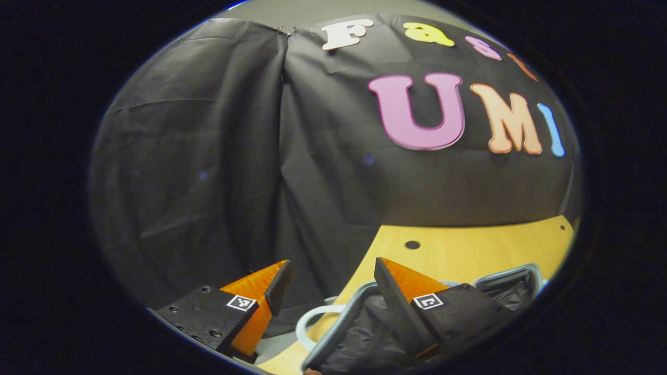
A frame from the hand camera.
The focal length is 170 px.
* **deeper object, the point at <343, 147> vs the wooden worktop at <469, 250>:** the point at <343, 147>
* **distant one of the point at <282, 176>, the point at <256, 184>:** the point at <282, 176>
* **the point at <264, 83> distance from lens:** 511 millimeters
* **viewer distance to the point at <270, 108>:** 555 millimeters
